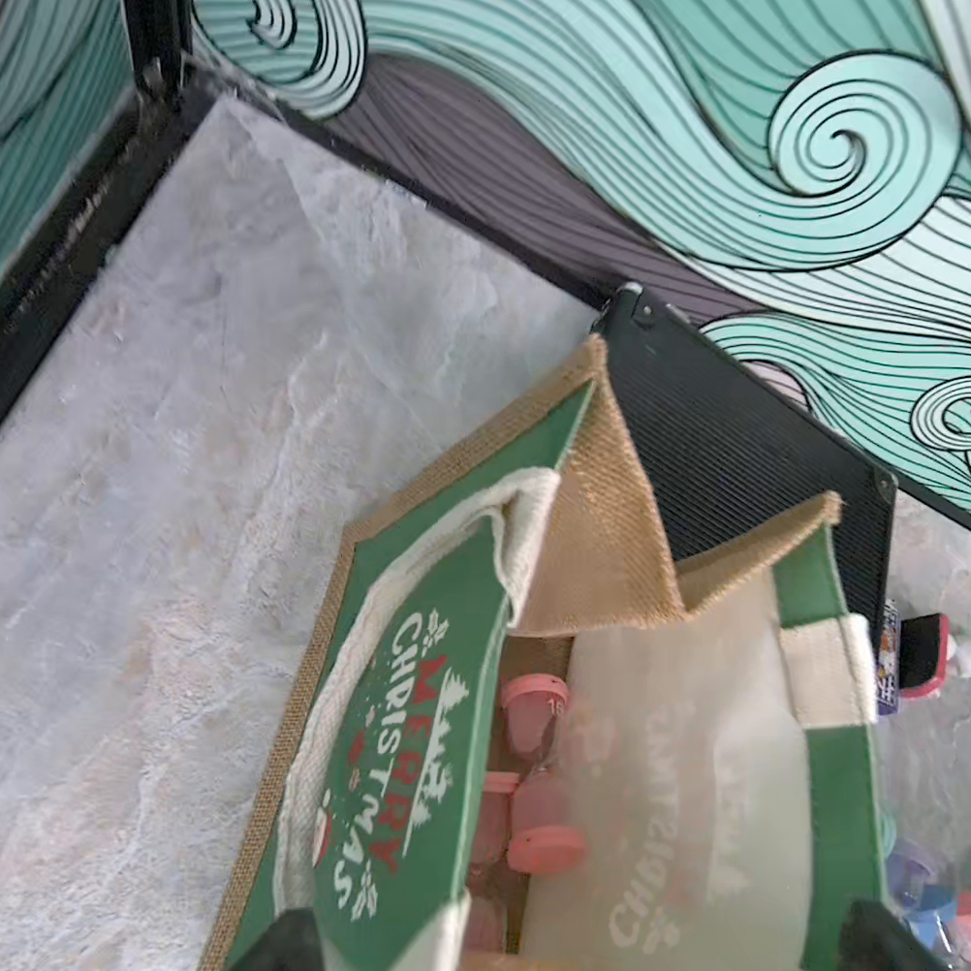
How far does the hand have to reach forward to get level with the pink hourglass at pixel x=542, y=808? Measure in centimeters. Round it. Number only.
21
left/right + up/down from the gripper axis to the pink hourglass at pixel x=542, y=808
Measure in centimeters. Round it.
2 to the left, then 20 down
